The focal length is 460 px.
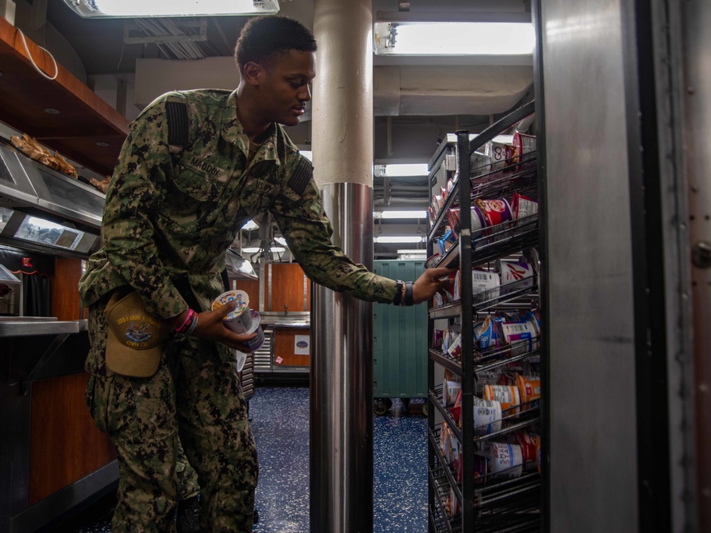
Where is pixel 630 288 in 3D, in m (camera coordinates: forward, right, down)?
(0.64, 0.38, 0.03)

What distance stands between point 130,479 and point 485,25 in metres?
2.78

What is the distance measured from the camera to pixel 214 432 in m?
1.36

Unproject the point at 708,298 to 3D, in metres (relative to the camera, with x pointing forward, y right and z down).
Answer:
(0.58, 0.44, 0.04)

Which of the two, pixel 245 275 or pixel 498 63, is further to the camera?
pixel 245 275

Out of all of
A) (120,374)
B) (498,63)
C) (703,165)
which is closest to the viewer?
(703,165)

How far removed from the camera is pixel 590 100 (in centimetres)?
76

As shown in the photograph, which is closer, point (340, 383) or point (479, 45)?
point (340, 383)

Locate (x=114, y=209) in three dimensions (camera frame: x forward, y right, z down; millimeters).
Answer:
(1206, -630, -149)

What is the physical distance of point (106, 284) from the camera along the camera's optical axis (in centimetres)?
122

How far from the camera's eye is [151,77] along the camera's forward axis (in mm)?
3730

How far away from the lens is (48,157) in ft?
9.17

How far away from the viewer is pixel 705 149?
1.94ft

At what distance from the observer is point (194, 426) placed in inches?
53.9

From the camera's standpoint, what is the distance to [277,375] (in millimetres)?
7226

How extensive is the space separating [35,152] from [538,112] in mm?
2864

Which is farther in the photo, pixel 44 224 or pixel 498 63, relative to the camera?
pixel 498 63

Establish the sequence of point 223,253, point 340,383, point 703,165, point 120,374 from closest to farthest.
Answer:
point 703,165 < point 120,374 < point 223,253 < point 340,383

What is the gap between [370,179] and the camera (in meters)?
2.15

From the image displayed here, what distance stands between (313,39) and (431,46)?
1643mm

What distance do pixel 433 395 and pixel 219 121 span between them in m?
1.26

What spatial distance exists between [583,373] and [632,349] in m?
0.17

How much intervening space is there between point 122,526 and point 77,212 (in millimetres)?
2004
